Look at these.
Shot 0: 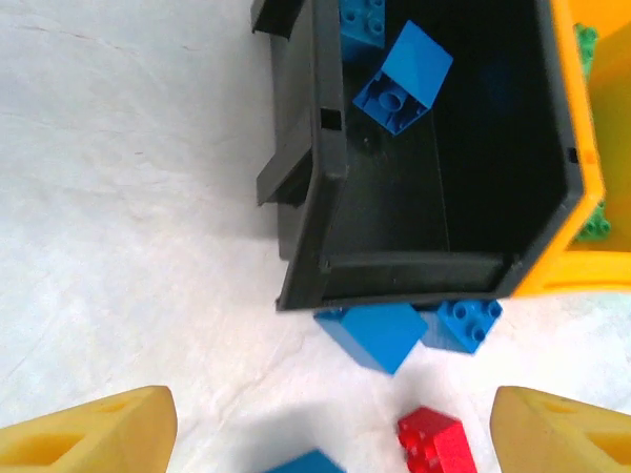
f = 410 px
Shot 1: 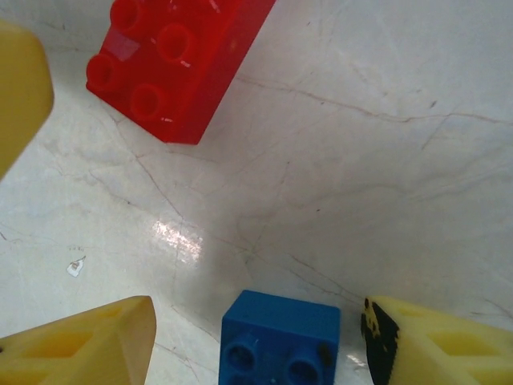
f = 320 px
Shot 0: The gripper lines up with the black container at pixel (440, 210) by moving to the right.
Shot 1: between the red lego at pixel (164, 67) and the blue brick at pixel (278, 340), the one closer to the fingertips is the blue brick.
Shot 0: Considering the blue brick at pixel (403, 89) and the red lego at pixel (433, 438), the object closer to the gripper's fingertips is the red lego.
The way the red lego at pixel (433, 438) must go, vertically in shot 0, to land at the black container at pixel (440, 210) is up.
